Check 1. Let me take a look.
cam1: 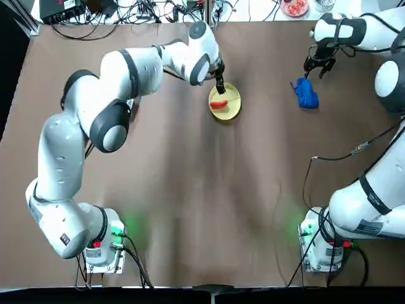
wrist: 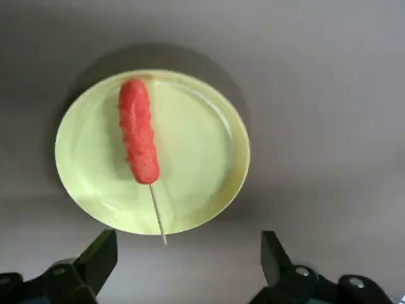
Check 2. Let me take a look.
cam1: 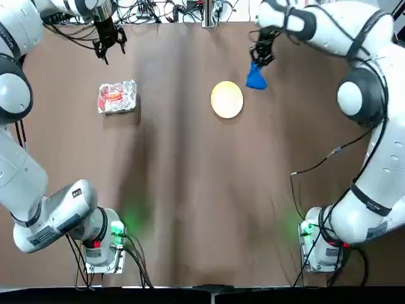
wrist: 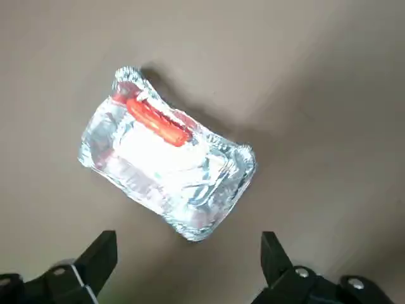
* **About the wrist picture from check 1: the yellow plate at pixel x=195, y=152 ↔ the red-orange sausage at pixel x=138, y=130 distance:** 7.0 centimeters.
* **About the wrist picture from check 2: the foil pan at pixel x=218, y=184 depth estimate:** 35.0 centimeters.
